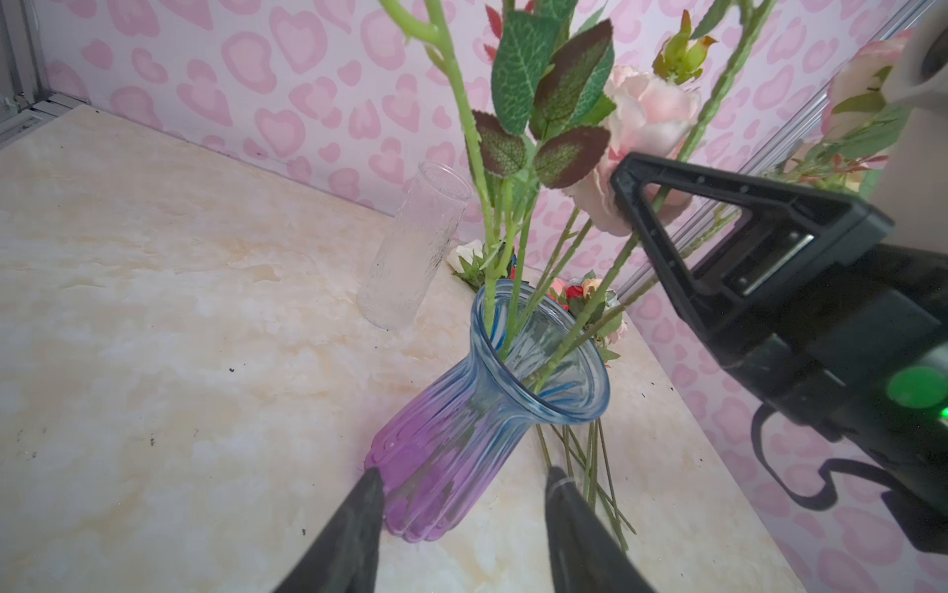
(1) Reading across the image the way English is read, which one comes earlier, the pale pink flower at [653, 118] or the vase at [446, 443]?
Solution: the vase
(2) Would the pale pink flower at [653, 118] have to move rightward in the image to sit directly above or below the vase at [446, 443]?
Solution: no
